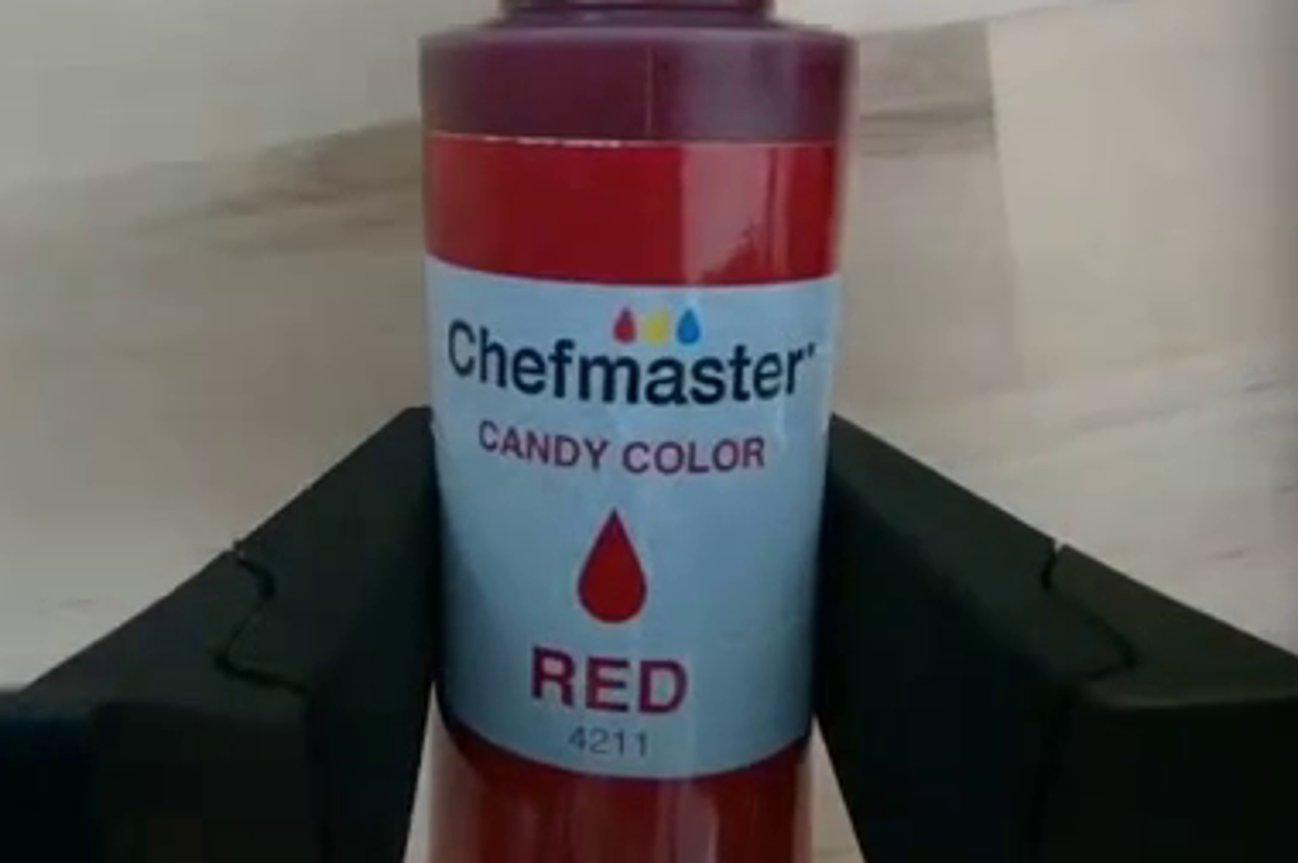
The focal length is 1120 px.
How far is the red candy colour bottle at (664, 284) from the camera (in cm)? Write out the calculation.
Actual size ≈ 3.3 cm
Edges: (429, 284), (833, 284)
Apparent size = 833 − 429 = 404 px
Depth = focal length × actual size / apparent size = 1120 × 3.3 / 404 = 9.1 cm
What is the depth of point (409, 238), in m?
0.14
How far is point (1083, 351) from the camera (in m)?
0.15
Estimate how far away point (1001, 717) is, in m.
0.07
